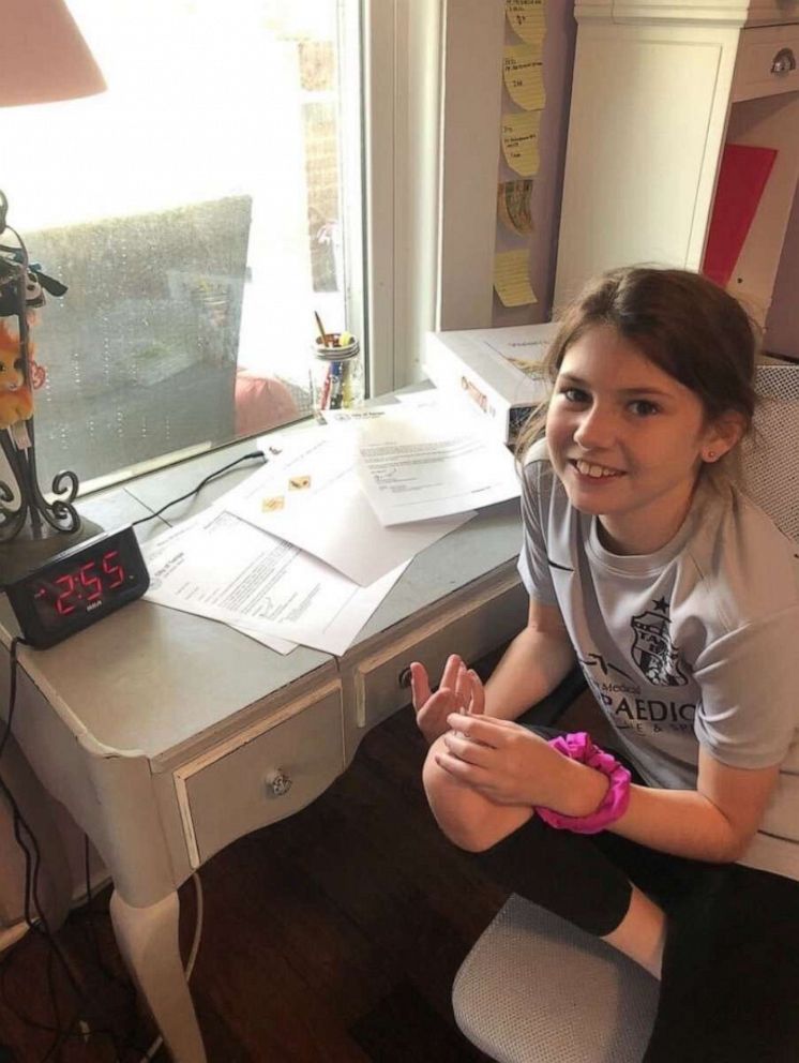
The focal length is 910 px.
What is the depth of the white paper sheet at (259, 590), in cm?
99.4
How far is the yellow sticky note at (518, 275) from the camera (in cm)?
147.3
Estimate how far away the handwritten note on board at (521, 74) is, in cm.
131.4
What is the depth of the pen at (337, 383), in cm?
136.5
